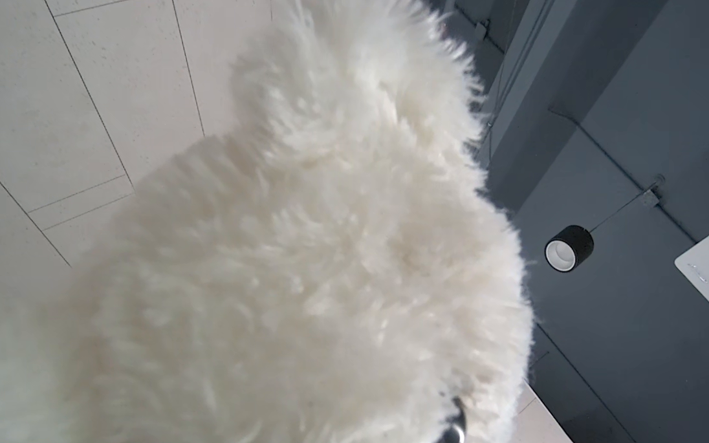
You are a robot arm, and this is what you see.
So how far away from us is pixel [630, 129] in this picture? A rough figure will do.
233 cm.
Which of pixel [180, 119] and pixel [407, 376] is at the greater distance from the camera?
Pixel [180, 119].
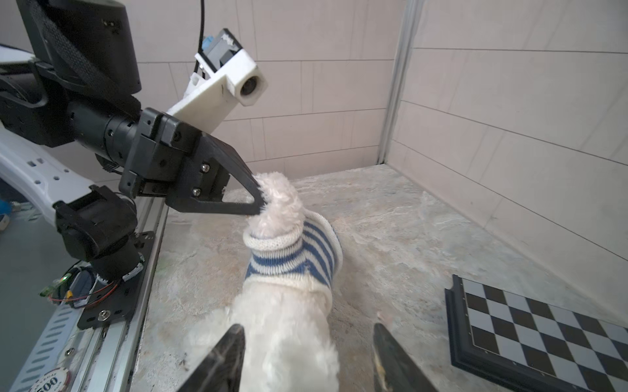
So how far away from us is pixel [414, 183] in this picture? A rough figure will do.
70 cm.
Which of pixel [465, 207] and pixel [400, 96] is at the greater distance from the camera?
Pixel [400, 96].
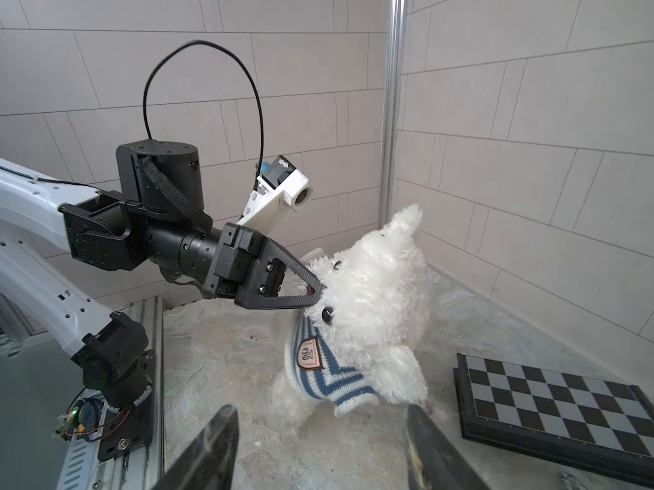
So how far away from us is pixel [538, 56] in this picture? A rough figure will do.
53 cm.
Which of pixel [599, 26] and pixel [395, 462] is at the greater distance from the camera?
Pixel [599, 26].
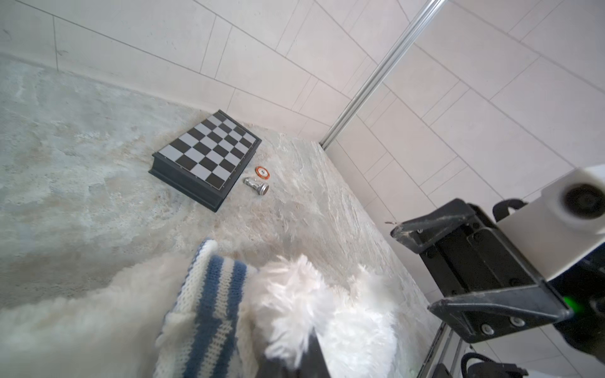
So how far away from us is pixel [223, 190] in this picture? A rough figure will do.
37 cm.
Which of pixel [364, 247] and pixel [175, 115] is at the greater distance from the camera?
Pixel [364, 247].
